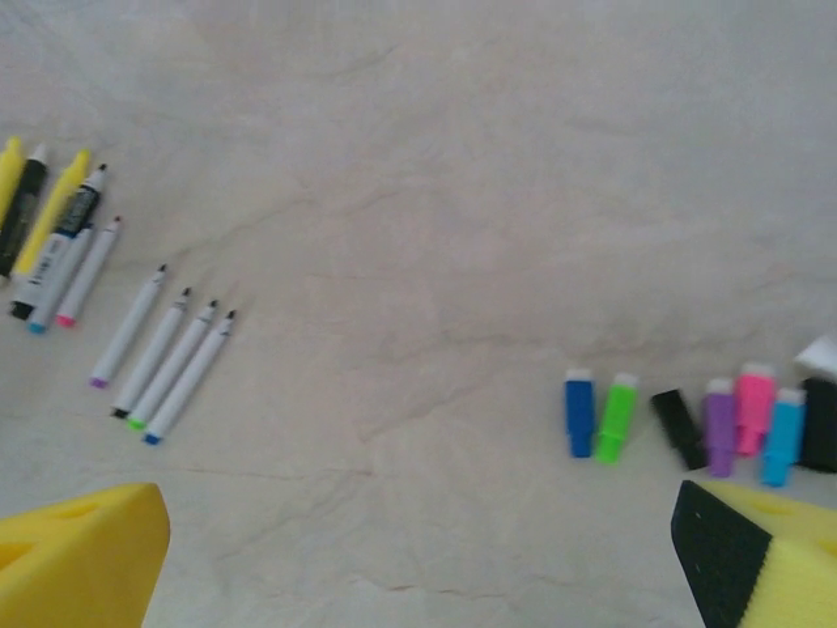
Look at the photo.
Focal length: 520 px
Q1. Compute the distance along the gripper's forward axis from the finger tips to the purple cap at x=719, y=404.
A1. 0.117 metres more.

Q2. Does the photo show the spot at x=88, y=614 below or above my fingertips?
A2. In the photo, the spot at x=88, y=614 is below the fingertips.

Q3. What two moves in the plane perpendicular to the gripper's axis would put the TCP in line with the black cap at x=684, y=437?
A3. The sideways and vertical offset from the gripper's axis to the black cap at x=684, y=437 is 0.118 metres to the right and 0.075 metres down.

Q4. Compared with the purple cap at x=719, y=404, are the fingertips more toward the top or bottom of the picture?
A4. The fingertips are closer to the bottom edge than the purple cap at x=719, y=404.

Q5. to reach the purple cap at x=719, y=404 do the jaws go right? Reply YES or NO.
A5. YES

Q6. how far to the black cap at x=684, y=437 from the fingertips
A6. It measures 0.178 metres.

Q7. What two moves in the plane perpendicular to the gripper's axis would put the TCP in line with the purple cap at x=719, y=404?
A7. Go 0.133 metres to the right and 0.062 metres down.

